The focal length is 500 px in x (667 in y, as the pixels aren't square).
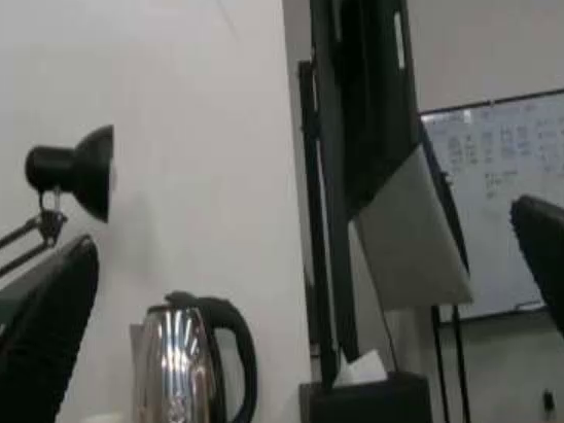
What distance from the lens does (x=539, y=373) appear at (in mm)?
2942

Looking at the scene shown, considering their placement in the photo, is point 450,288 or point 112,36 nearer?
point 112,36

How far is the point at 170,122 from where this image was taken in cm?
102.1

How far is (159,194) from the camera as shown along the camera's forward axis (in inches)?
39.74

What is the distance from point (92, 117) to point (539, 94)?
2.87 m

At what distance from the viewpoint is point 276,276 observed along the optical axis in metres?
0.98

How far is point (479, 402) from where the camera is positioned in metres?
2.93

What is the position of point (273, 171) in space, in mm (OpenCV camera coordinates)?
(-17, -60, 1004)

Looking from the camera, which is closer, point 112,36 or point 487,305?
point 112,36

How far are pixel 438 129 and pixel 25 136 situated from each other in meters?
2.51

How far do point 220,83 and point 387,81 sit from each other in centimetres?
33.7

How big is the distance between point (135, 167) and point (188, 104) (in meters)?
0.15

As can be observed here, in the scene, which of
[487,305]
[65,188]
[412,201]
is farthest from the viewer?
[487,305]

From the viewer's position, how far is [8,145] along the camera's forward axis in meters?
1.03

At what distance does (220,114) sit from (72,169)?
0.33 meters

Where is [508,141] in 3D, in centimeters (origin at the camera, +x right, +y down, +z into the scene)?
(135.5, -31.5, 302.7)

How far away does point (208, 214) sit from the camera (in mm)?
1002

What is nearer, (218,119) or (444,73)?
(218,119)

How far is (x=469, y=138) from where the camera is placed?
3.03 m

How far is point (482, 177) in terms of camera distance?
3.00 metres

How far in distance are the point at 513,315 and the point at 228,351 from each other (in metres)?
2.48

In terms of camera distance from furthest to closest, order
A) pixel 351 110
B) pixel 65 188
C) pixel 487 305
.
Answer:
1. pixel 487 305
2. pixel 351 110
3. pixel 65 188

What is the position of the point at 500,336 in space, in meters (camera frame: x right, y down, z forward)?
(1.265, 0.539, 2.959)
